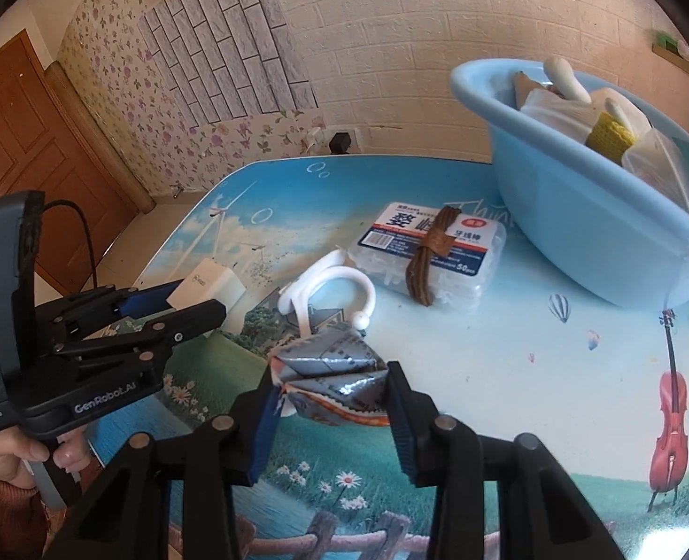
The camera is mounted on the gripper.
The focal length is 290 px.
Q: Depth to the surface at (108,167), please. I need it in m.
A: Maybe 1.357 meters.
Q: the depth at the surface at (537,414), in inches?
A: 4.1 inches from the camera.
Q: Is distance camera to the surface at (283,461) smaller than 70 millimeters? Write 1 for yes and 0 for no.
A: 0
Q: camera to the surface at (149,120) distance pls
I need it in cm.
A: That's 101.4 centimeters.
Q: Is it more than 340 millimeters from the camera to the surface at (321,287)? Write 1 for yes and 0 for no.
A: 0
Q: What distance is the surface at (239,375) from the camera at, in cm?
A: It's roughly 15.4 centimeters from the lens.
